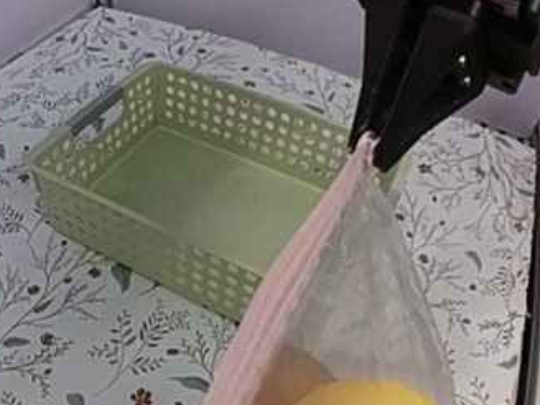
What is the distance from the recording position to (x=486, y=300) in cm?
51.0

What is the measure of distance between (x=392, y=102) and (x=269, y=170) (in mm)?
341

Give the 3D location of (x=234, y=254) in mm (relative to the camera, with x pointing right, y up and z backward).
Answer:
(-32, -47, -506)

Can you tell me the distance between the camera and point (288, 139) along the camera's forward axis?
22.38 inches

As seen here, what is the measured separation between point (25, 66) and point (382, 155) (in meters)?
0.606

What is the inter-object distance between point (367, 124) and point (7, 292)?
13.51 inches

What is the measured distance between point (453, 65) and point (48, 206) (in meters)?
0.369

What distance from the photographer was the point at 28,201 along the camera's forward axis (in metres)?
0.520

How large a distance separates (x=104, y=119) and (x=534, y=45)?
0.422 metres

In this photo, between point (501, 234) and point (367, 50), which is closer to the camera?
point (367, 50)

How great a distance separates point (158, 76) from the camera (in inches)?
22.95

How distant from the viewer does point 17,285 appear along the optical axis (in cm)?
44.5

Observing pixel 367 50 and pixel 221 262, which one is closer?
pixel 367 50

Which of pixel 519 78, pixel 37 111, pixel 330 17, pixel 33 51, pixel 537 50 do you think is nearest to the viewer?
pixel 537 50

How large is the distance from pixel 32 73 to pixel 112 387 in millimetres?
474

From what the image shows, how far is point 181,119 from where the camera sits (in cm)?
61.1

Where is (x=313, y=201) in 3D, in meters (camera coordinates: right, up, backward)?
(0.044, 0.001, -0.570)

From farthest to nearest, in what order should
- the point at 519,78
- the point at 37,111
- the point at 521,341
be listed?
the point at 37,111
the point at 521,341
the point at 519,78

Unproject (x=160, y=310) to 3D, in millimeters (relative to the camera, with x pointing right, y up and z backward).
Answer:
(-90, -90, -453)

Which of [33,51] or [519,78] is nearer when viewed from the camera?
[519,78]

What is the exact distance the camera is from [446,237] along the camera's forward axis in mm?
565

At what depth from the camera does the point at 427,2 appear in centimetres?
23.6

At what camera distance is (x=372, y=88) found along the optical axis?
0.254 meters
